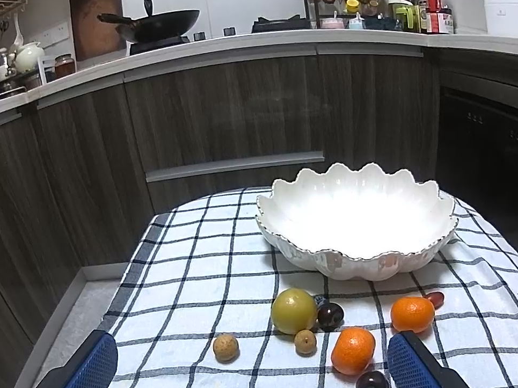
[INFO] spatial distance the white scalloped bowl at pixel (x=343, y=224) to the green round fruit at pixel (x=293, y=308): 23 centimeters
[INFO] the green round fruit at pixel (x=293, y=308) grip opening: 5 centimeters
[INFO] the white scalloped bowl at pixel (x=343, y=224) depth value: 50 centimeters
